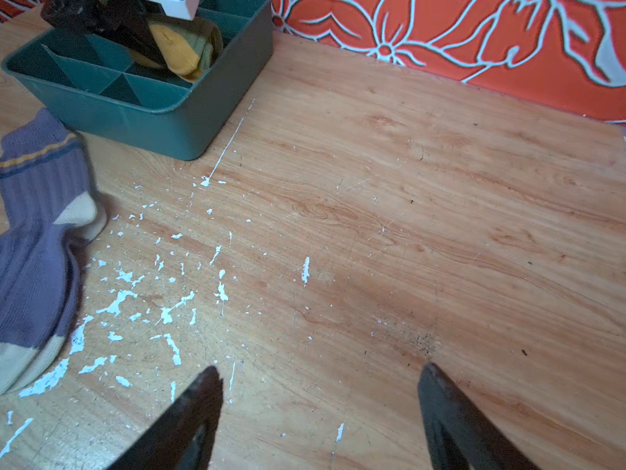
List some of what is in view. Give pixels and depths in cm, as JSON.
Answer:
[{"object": "olive-green sock", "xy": [182, 49], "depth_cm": 30.0}]

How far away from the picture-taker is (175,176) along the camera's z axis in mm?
348

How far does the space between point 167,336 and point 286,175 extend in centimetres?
21.6

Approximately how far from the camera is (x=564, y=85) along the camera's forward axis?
0.418m

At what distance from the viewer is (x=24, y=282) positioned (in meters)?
0.271

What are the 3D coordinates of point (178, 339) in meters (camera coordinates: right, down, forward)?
(-0.128, 0.093, 0.258)

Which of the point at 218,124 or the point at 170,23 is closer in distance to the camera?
the point at 170,23

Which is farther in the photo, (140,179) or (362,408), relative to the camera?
(140,179)

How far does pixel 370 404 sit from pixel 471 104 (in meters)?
0.446

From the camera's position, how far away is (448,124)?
15.78 inches

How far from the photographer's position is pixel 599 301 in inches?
10.81

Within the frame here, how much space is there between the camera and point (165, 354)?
0.252 m

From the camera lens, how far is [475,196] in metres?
0.338

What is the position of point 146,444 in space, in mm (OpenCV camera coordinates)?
(-39, 46, 64)

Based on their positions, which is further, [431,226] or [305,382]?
[431,226]

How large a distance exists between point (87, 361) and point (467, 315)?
1.200ft

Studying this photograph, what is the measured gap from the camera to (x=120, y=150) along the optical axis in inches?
14.49

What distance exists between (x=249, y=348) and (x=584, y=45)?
0.609 meters
